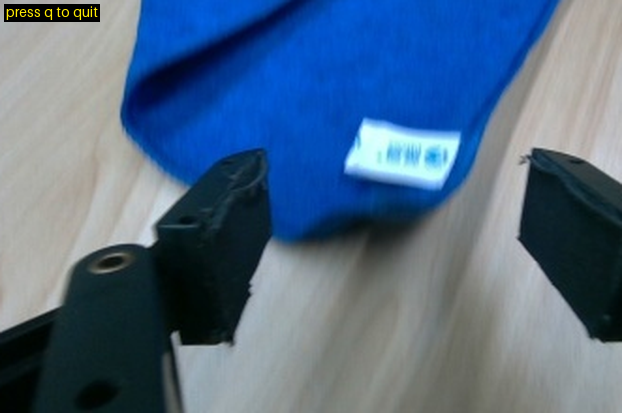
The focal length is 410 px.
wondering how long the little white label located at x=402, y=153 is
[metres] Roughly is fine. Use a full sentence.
At full length, the little white label located at x=402, y=153 measures close to 0.04 meters.
